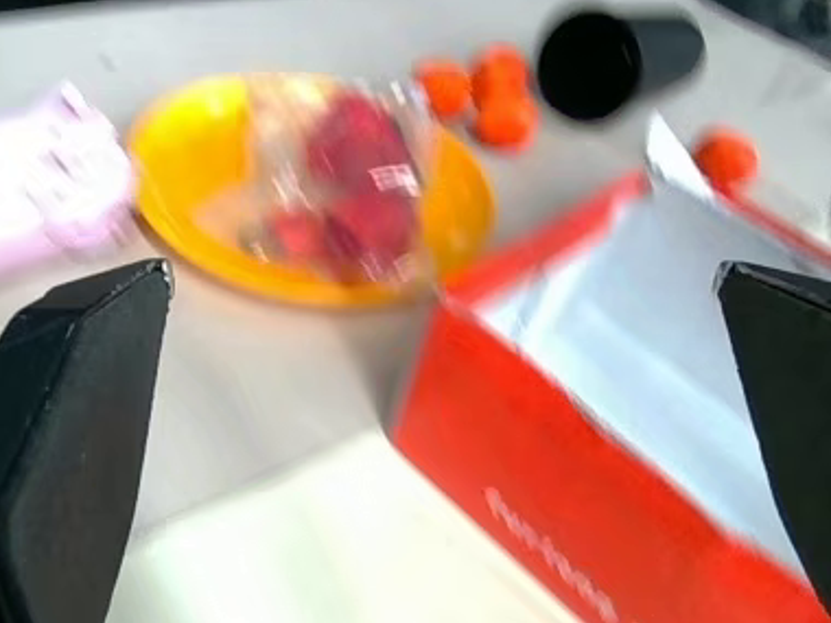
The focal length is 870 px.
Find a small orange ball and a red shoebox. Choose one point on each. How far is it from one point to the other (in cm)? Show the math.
Small orange ball: pixel (722, 154), depth: about 56.1 cm
Red shoebox: pixel (574, 409), depth: about 27.4 cm
Difference across the image: about 19.9 cm
Depth difference = 56.1 - 27.4 = 28.7 cm
Total distance = sqrt(difference across the image^2 + depth difference^2) = sqrt(19.9^2 + 28.7^2) = 34.9 cm
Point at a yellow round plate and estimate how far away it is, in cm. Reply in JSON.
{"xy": [189, 147], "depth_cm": 46.4}
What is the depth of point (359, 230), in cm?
40.5
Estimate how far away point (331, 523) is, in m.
0.32
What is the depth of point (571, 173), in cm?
54.8
